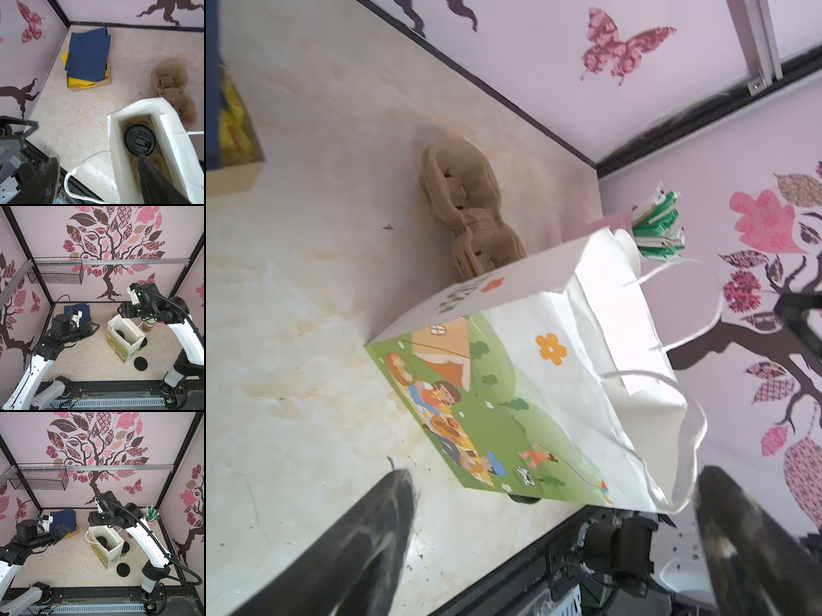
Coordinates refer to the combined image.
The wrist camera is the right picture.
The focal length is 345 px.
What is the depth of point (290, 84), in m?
0.373
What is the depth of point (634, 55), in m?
0.679
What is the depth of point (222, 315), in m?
0.293
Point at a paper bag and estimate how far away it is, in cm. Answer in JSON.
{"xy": [534, 416], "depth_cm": 29.0}
